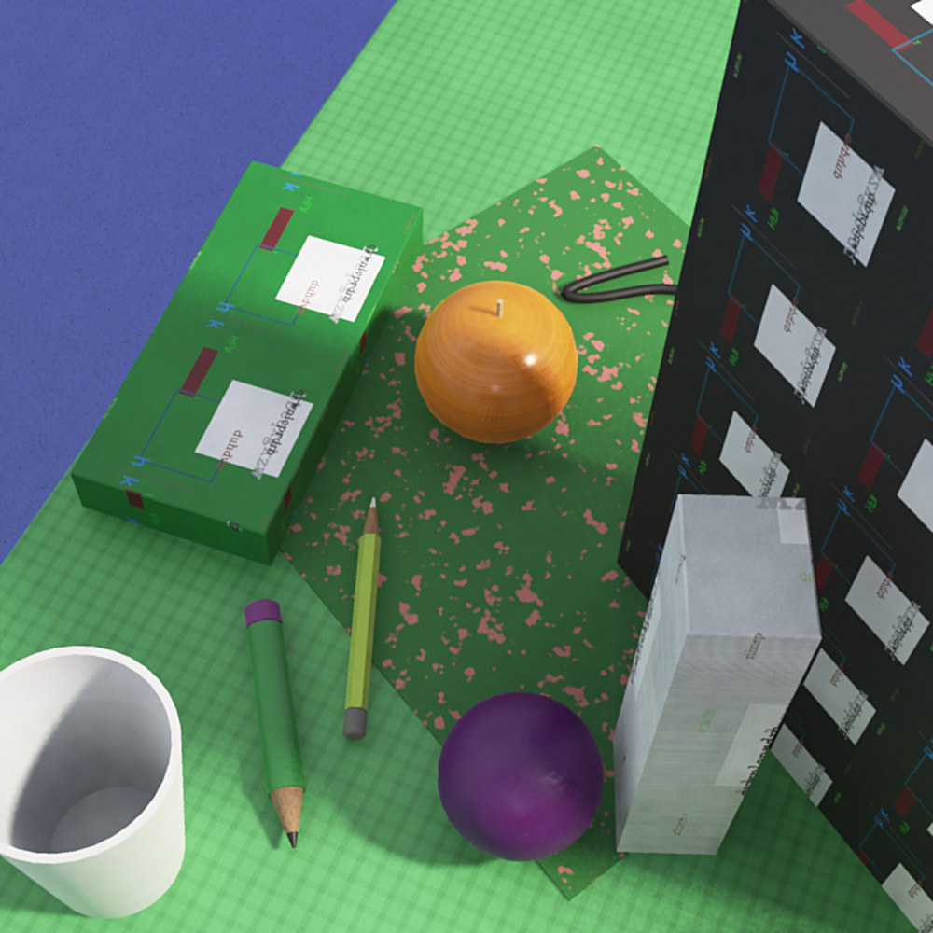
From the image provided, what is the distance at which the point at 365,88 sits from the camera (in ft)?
2.737

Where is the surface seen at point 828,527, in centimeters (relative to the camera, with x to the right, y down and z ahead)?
(11.9, 2.0, 50.5)

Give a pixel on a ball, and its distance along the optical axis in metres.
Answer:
(520,776), 0.557 metres

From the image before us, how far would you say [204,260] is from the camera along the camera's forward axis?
28.61 inches

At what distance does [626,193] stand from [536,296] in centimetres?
14.4

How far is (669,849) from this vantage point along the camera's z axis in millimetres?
601

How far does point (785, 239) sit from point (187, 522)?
315mm

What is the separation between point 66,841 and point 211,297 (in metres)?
0.256

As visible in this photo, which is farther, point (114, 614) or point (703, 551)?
point (114, 614)

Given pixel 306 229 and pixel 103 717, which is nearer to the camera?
pixel 103 717

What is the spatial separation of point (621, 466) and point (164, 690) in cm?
25.9

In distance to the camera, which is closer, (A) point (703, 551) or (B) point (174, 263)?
(A) point (703, 551)

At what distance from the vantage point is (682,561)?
45.8 centimetres

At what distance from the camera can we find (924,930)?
1.924ft

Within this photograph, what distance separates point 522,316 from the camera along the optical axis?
2.182 feet

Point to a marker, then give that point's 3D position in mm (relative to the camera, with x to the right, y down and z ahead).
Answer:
[275, 713], at (-77, 100, 619)

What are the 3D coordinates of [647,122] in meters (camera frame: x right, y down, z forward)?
(0.098, -0.185, 0.825)

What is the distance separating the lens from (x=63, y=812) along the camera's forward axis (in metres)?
0.604

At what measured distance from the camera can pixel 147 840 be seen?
1.714 feet
